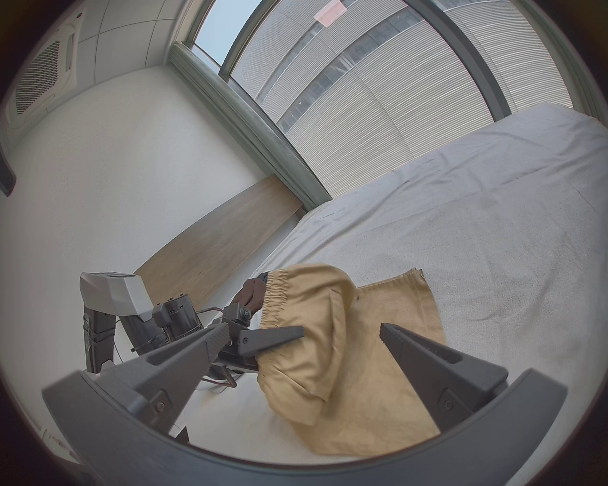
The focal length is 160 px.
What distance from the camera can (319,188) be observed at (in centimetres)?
130.3

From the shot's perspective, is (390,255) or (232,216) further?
(232,216)

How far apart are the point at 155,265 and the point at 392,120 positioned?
63.50 inches

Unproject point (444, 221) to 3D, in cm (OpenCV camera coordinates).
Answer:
(31.0, -4.8, 28.9)

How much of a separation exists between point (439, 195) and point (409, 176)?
1.022 feet

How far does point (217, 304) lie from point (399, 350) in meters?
1.007

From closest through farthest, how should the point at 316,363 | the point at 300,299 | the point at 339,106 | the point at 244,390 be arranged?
the point at 316,363
the point at 300,299
the point at 244,390
the point at 339,106

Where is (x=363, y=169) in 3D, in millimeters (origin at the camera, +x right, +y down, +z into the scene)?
(430, -532, 1075)

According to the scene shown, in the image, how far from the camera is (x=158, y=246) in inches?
30.17

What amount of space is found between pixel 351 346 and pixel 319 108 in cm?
134.0

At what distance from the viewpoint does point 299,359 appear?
14.4cm

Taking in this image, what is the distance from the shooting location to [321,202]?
1347mm

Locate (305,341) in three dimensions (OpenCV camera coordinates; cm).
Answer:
(0.2, 10.1, 15.5)

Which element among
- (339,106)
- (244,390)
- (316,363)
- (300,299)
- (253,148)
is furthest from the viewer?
(253,148)

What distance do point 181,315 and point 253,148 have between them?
56.84 inches

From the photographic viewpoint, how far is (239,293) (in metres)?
0.615

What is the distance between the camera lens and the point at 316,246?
67.1 centimetres

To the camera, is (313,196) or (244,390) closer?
(244,390)

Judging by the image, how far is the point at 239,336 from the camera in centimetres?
17.3

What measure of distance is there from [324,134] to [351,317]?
122.9cm

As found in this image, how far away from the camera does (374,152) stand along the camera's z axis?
964 mm

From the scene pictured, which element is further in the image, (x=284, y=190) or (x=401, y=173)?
(x=284, y=190)

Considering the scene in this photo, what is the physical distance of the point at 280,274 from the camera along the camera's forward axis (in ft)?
0.692
